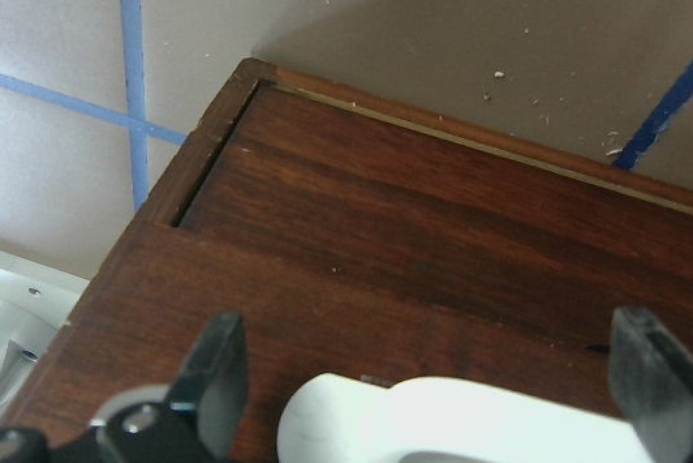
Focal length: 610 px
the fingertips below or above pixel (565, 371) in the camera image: above
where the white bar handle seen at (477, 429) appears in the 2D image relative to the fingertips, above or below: below
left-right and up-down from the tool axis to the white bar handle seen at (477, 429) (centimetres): right: 1.6, down: 4.1
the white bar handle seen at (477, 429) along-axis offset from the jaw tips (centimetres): 1.1
